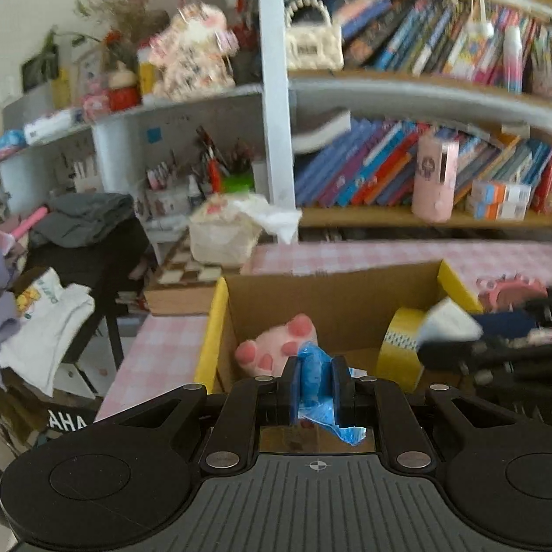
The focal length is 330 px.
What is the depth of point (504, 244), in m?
0.64
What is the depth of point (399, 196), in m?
0.68
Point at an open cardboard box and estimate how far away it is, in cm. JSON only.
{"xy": [319, 290], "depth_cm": 33.7}
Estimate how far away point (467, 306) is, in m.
0.28
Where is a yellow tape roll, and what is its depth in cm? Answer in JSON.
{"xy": [399, 346], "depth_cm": 29.6}
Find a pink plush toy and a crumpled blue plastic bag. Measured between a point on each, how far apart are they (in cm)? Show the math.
Pink plush toy: pixel (281, 344), depth ~ 30.1 cm
Crumpled blue plastic bag: pixel (314, 377), depth ~ 13.2 cm
Difference in the image plane ~ 3.8 cm
Depth difference = 30.1 - 13.2 = 16.9 cm
Straight-line distance = sqrt(difference in the image plane**2 + depth difference**2) = sqrt(3.8**2 + 16.9**2) = 17.3 cm
